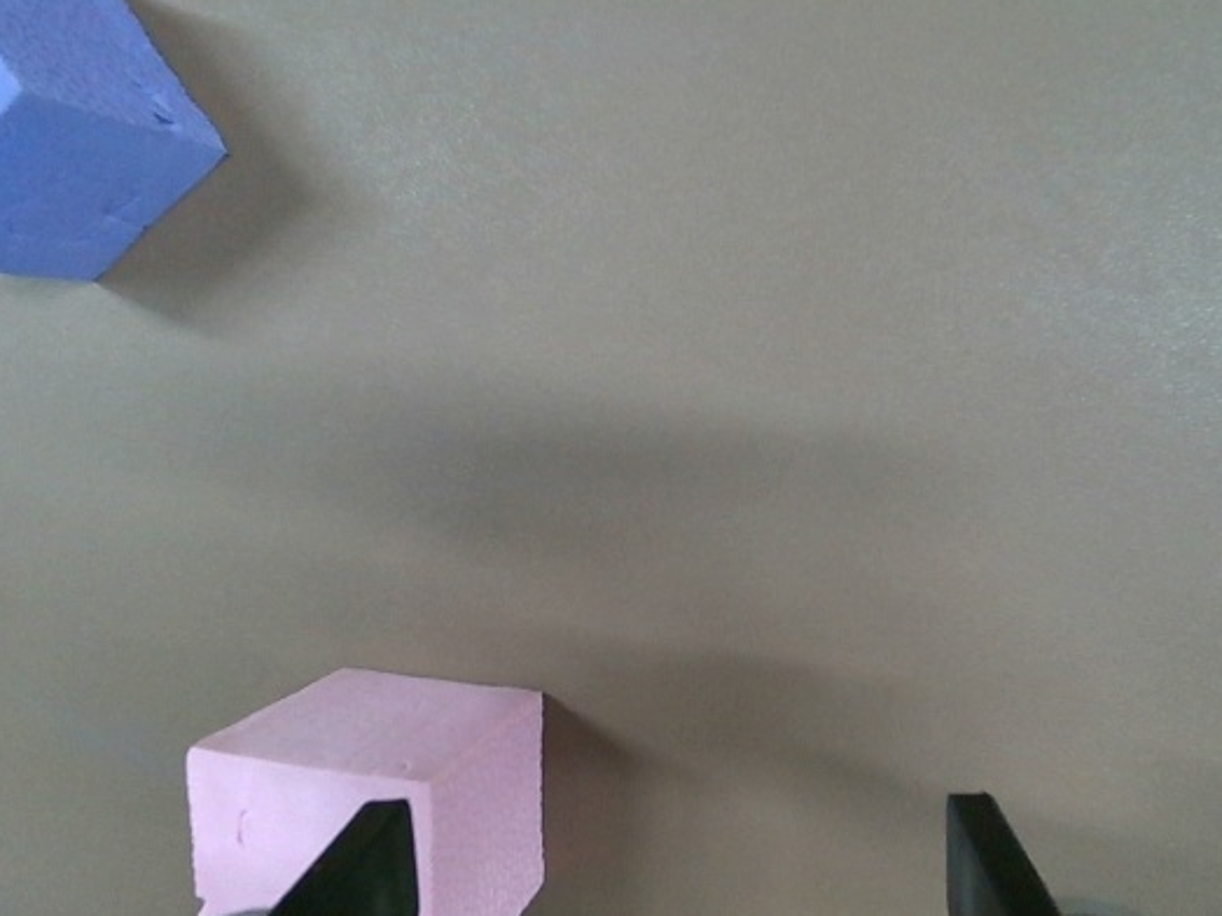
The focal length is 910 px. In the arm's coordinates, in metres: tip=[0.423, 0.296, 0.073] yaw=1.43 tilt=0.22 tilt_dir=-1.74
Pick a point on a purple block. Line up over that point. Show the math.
Purple block: at (101, 139)
Where the gripper would land: (763, 674)
Offset right in the picture: about -0.158 m
Offset up in the picture: about 0.138 m
Picture right, in the arm's axes = (cos(yaw), sin(yaw)) = (cos(1.43), sin(1.43)) = (0.140, 0.990)
Picture up, in the arm's axes = (-sin(yaw), cos(yaw)) = (-0.990, 0.140)
Move = offset right * picture right + offset up * picture up = -0.158 * (0.140, 0.990) + 0.138 * (-0.990, 0.140) = (-0.159, -0.137) m
Target = tip + move = (0.423, 0.296) + (-0.159, -0.137) = (0.264, 0.159) m
Length of the move = sqrt((-0.159)^2 + (-0.137)^2) = 0.210 m
Lined up already (within 0.02 m)? 0.210 >= 0.02, so no
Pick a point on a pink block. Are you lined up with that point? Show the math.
Pink block: at (279, 781)
Where the gripper would land: (763, 674)
Offset right in the picture: about -0.100 m
Offset up in the picture: about -0.011 m
Picture right, in the arm's axes = (cos(yaw), sin(yaw)) = (cos(1.43), sin(1.43)) = (0.140, 0.990)
Picture up, in the arm's axes = (-sin(yaw), cos(yaw)) = (-0.990, 0.140)
Move = offset right * picture right + offset up * picture up = -0.100 * (0.140, 0.990) + (-0.011) * (-0.990, 0.140) = (-0.003, -0.101) m
Target = tip + move = (0.423, 0.296) + (-0.003, -0.101) = (0.420, 0.195) m
Length of the move = sqrt((-0.003)^2 + (-0.101)^2) = 0.101 m
Lined up (within 0.02 m)? 0.101 >= 0.02, so no
